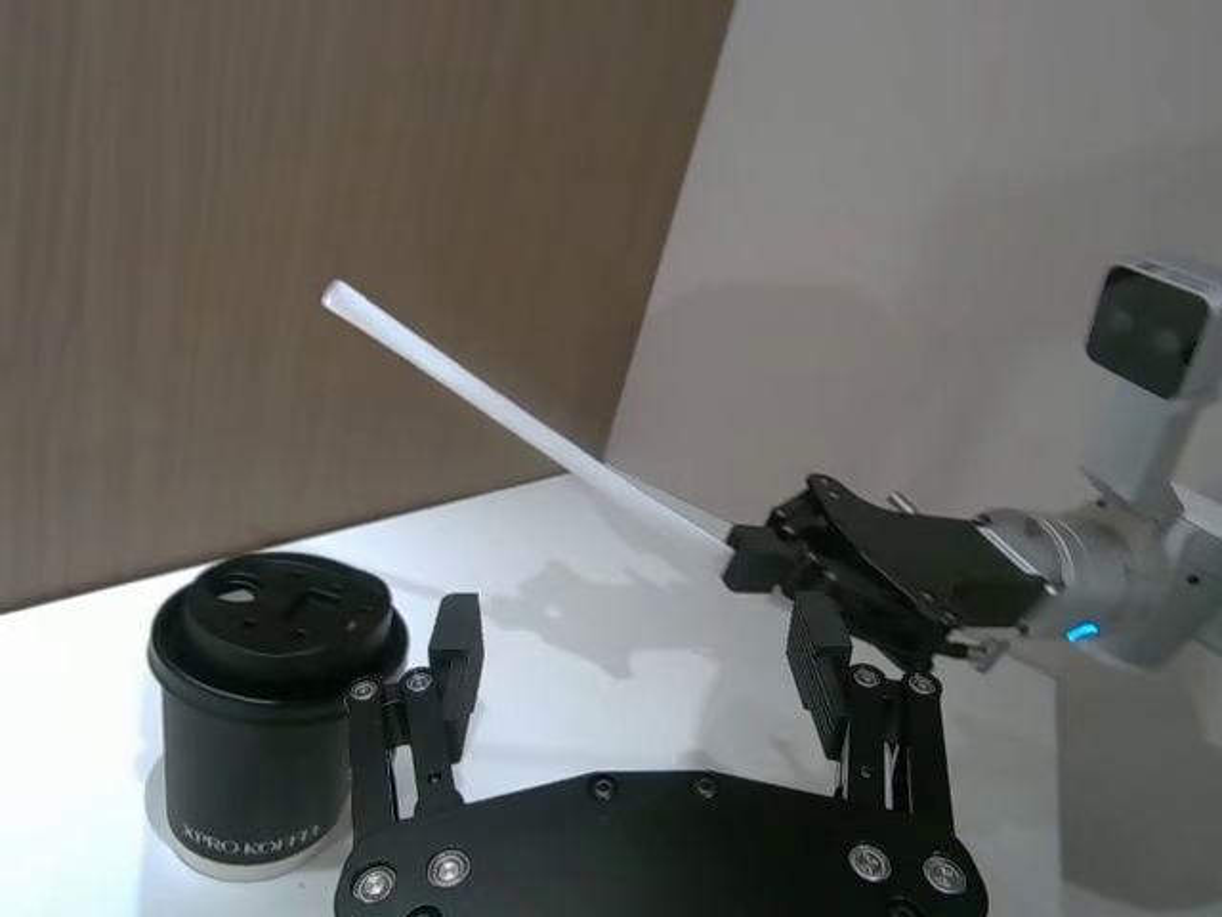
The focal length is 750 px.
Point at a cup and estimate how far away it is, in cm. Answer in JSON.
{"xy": [268, 709], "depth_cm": 25.0}
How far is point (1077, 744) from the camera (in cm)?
69.0
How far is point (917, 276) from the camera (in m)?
0.689
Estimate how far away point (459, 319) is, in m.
0.615
